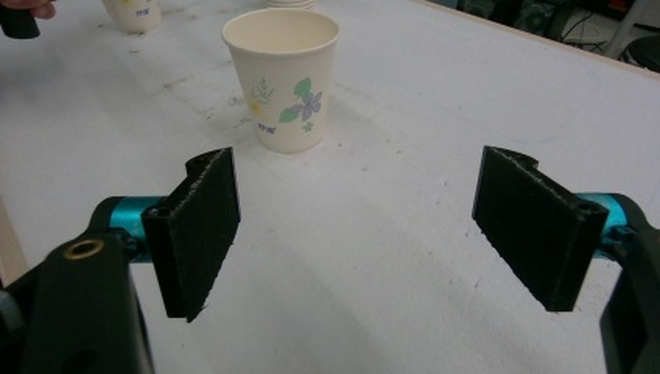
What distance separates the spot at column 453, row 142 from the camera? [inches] about 10.3 in
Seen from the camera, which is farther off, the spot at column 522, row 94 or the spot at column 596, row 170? the spot at column 522, row 94
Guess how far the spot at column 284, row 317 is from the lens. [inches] about 6.6 in
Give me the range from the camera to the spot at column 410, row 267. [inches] about 7.3 in
